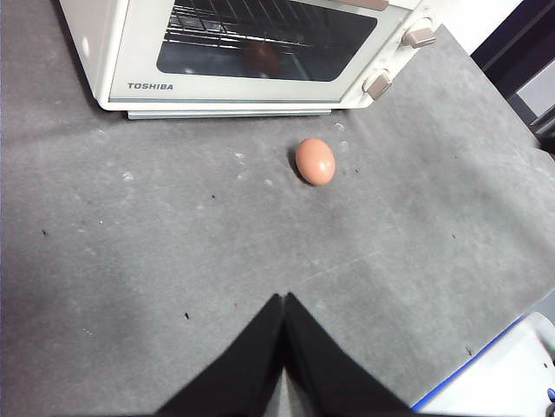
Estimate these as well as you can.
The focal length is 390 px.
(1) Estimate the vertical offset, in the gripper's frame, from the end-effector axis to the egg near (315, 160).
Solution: 1.3 inches down
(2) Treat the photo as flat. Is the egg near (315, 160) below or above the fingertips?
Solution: above
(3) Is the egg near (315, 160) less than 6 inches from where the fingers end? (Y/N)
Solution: N
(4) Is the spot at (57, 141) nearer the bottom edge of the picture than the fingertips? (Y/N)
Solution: N
